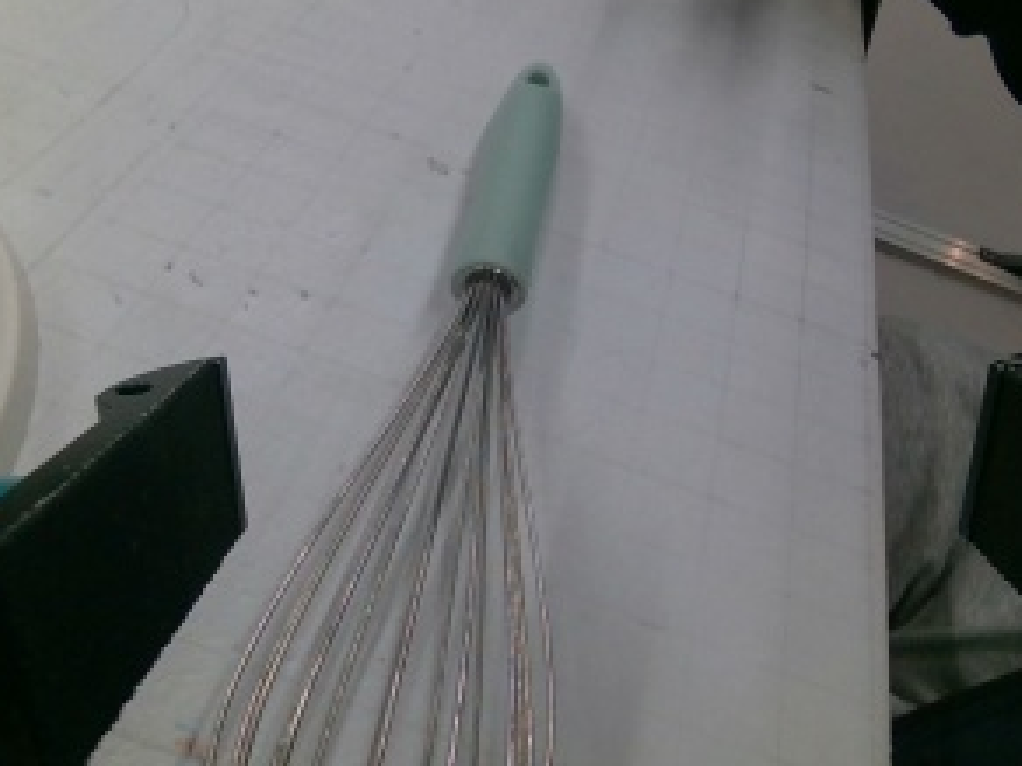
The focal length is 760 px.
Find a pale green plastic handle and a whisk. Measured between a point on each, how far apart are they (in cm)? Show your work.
Pale green plastic handle: at (505, 201), depth ≈ 22.4 cm
Whisk: at (393, 669), depth ≈ 16.1 cm
Difference in the image plane ≈ 11.4 cm
Depth difference = 22.4 − 16.1 = 6.3 cm
Straight-line distance = √(difference in the image plane² + depth difference²) = √(11.4² + 6.3²) = 13.0 cm
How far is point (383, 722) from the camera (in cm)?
15.4
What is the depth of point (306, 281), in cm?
22.2
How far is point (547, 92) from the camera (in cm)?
27.1
